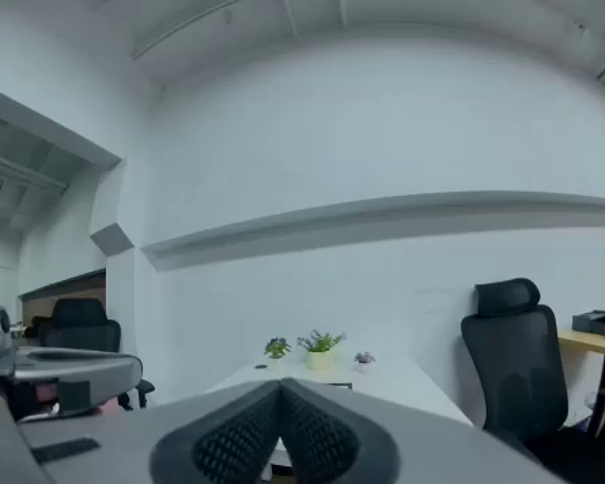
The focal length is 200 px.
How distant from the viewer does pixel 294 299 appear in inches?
39.70

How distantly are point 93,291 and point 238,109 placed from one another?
2124mm

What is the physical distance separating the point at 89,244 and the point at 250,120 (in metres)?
1.89

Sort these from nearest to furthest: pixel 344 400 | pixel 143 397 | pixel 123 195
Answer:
pixel 344 400
pixel 143 397
pixel 123 195

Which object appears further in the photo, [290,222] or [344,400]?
[290,222]

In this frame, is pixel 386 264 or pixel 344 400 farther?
pixel 386 264

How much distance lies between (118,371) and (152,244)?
126.9cm

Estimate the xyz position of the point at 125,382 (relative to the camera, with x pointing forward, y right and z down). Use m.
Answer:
(0.099, -0.135, 0.104)

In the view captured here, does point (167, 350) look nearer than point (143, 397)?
No

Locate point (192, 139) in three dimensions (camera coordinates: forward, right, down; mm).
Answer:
(1229, -715, -721)

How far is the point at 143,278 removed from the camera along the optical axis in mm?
1089

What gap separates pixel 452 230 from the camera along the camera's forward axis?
3.122 feet

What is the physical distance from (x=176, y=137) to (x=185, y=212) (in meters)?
0.68

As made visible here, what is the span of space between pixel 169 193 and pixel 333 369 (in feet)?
4.49

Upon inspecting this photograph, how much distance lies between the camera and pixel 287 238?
3.584 ft

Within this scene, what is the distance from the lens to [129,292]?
1.01 m

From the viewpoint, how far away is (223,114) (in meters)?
1.22

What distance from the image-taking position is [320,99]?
108.6 centimetres

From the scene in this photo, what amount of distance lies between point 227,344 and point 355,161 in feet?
3.82

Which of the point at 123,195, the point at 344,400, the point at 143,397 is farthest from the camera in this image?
the point at 123,195

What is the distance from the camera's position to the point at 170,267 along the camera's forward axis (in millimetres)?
1199

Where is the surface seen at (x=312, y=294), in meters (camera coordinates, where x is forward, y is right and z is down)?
(1.000, 0.051, 0.259)

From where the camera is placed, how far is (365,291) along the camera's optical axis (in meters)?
0.96
